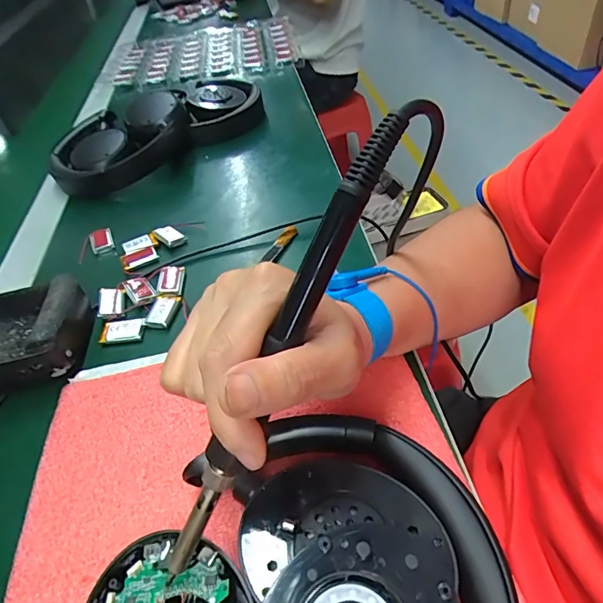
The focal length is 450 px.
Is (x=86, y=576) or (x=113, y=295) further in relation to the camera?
(x=113, y=295)

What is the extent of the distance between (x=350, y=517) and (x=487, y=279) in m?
0.182

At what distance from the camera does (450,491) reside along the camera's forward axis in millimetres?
204

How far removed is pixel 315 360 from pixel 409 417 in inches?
4.80

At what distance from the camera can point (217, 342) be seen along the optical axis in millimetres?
168

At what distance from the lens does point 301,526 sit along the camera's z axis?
7.79 inches

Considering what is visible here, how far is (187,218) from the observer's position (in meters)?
0.454

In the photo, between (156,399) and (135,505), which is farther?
(156,399)

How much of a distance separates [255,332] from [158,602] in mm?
129

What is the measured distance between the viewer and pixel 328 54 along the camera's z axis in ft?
4.031

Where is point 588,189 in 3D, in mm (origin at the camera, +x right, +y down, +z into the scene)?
(154, -60, 242)

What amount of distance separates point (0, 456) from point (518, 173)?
0.380 meters

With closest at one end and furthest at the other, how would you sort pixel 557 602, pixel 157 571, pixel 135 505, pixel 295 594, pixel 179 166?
pixel 295 594
pixel 157 571
pixel 135 505
pixel 557 602
pixel 179 166

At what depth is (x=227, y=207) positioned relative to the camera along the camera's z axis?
455 mm

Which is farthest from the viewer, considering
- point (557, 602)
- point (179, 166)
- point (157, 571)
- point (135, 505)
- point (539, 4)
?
point (539, 4)

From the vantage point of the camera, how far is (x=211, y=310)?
192 millimetres

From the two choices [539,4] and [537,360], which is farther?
[539,4]

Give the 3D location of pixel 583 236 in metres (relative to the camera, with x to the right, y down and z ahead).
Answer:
(0.155, -0.035, 0.248)

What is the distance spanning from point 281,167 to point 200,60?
0.496m

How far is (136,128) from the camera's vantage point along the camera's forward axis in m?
0.527

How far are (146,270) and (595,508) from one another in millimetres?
359

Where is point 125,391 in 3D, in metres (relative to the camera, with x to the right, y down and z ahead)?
(-0.116, 0.059, 0.297)

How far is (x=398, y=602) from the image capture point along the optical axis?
0.562 feet
